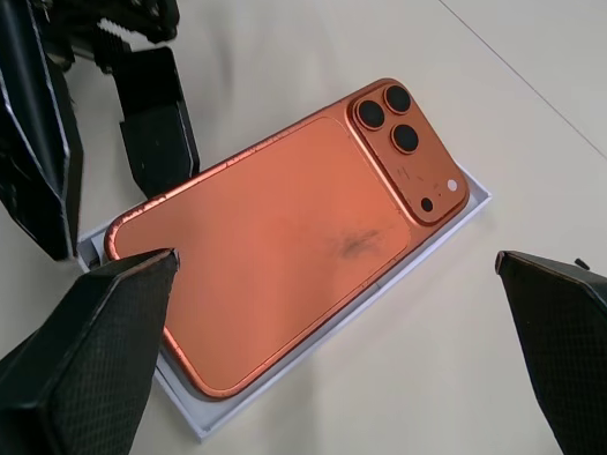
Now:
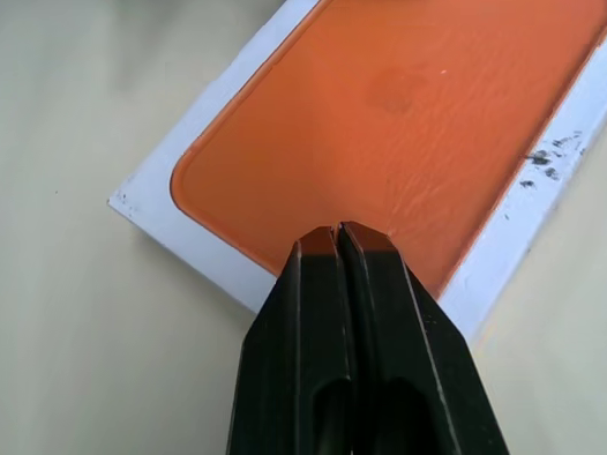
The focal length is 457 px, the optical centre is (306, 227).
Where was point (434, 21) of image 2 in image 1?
[341, 205]
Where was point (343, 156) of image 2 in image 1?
[255, 280]
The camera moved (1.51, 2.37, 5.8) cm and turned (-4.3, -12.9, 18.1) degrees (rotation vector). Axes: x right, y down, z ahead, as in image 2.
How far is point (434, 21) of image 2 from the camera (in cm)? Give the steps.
Match in image 1: (341, 205)
Lens distortion: small
Corrected for the turn = (341, 205) rotated by (4.3, 12.9, -18.1) degrees = (432, 142)
Shift in y = 142 - 21 = 121 px
Pixels from centre = 142 - 227 = -85 px
Depth = (focal length * move down - pixels from centre * move ahead) / shift = (457 * 2.37 - (-85) * 5.8) / 121 = (1083.09 - (-493)) / 121 = 1576.09 / 121 = 13.0 cm
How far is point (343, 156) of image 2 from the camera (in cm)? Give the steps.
Match in image 1: (255, 280)
Lens distortion: small
Corrected for the turn = (255, 280) rotated by (4.3, 12.9, -18.1) degrees = (370, 243)
Shift in y = 243 - 156 = 87 px
Pixels from centre = 243 - 227 = 16 px
Depth = (focal length * move down - pixels from centre * move ahead) / shift = (457 * 2.37 - 16 * 5.8) / 87 = (1083.09 - 92.8) / 87 = 990.29 / 87 = 11.4 cm
